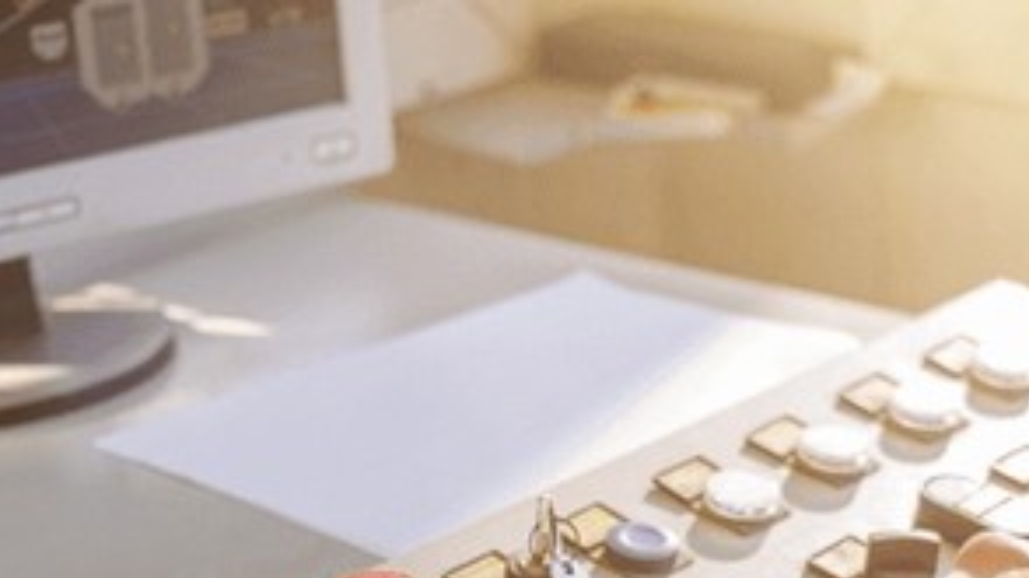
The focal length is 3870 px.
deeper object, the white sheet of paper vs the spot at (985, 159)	The spot at (985, 159).
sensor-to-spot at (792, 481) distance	1.82 metres.
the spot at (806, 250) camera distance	2.56 metres.
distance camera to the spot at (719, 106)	2.43 metres.
